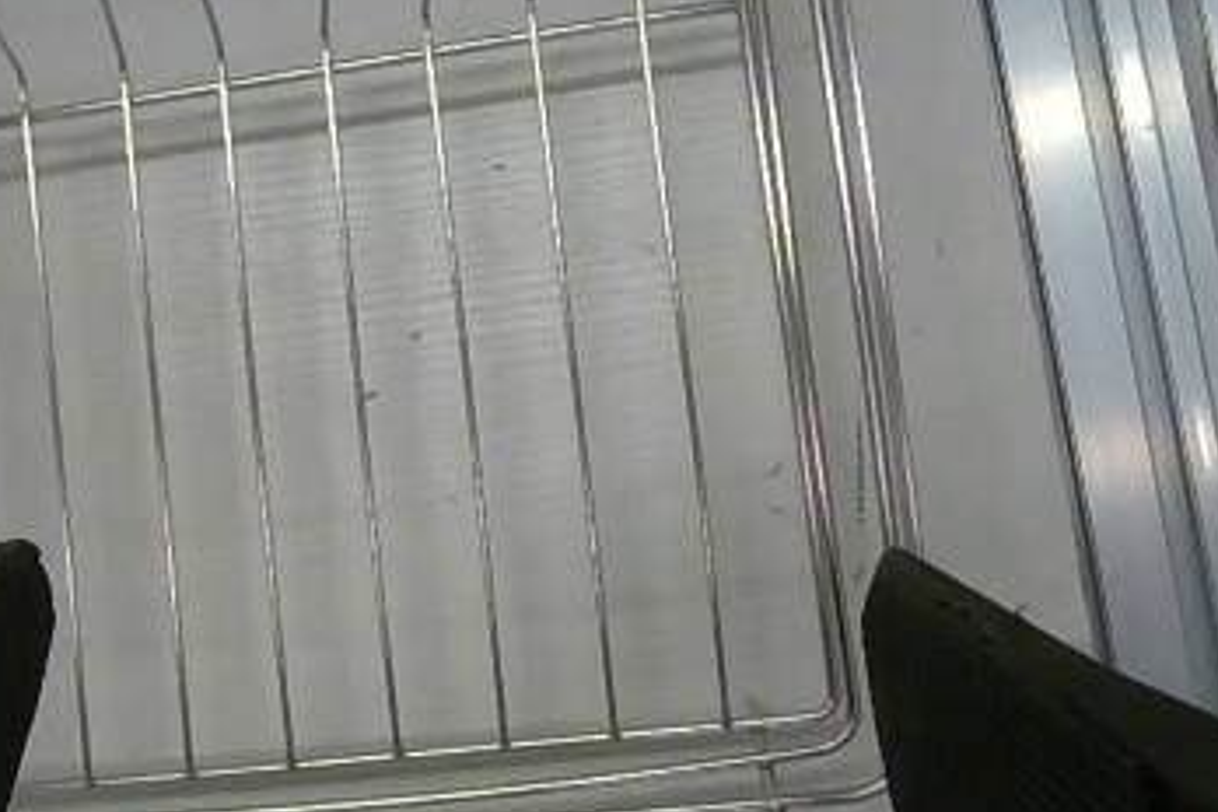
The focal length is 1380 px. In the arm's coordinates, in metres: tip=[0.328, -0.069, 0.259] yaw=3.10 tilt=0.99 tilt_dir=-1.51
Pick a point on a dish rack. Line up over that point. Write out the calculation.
Dish rack: at (267, 159)
Spot straight below the gripper: (621, 566)
Offset right in the image: about -0.106 m
Offset up in the image: about 0.120 m
Image right, in the arm's axes = (cos(yaw), sin(yaw)) = (cos(3.10), sin(3.10)) = (-0.999, 0.042)
Image up, in the arm's axes = (-sin(yaw), cos(yaw)) = (-0.042, -0.999)
Move = offset right * image right + offset up * image up = -0.106 * (-0.999, 0.042) + 0.120 * (-0.042, -0.999) = (0.101, -0.124) m
Goal = tip + move = (0.328, -0.069) + (0.101, -0.124) = (0.429, -0.193) m
Distance to move = sqrt(0.101^2 + (-0.124)^2) = 0.160 m
Lined up before the move (within 0.02 m)? 0.160 >= 0.02, so no
